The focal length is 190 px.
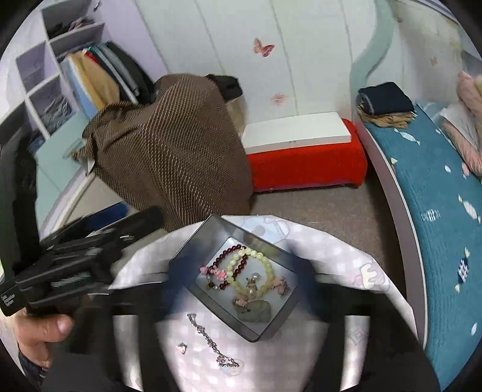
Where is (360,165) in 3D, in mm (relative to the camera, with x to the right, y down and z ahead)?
(687, -181, 894)

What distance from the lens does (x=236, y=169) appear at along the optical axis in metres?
0.912

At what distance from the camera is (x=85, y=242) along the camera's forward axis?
7.6cm

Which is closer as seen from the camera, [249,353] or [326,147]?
[249,353]

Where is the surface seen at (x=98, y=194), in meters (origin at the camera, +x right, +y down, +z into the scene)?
(-0.662, -0.012, 0.680)

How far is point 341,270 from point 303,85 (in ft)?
3.612

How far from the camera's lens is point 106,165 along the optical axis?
0.645 m

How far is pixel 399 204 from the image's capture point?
0.531m

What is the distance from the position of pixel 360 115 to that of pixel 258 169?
0.705 m

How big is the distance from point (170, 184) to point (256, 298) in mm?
502

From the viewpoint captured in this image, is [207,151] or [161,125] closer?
[161,125]

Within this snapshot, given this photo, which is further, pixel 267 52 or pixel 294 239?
pixel 267 52

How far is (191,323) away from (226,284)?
0.079 meters

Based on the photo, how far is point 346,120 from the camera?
39.96 inches

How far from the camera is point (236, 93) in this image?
93.1cm

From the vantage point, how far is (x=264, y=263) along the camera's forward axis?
0.767ft

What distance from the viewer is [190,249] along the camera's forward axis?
231mm
